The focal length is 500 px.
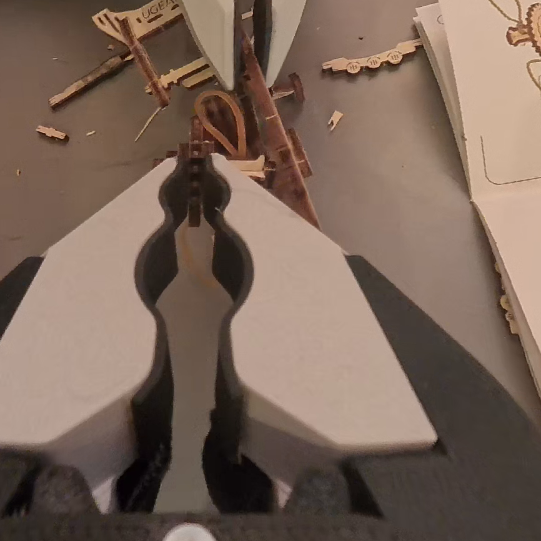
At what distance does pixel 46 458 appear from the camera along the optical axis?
0.062 m

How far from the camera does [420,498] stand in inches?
2.57

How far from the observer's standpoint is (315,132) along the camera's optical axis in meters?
0.214

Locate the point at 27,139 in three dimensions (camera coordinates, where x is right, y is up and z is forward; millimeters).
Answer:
(-125, 67, 235)

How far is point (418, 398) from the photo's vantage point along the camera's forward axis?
0.076 meters

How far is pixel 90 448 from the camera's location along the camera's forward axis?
0.066 meters

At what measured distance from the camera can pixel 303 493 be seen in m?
0.063

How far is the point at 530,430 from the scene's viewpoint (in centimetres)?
7.5

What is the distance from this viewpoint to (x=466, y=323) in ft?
0.612

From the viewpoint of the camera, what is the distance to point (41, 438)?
63 millimetres
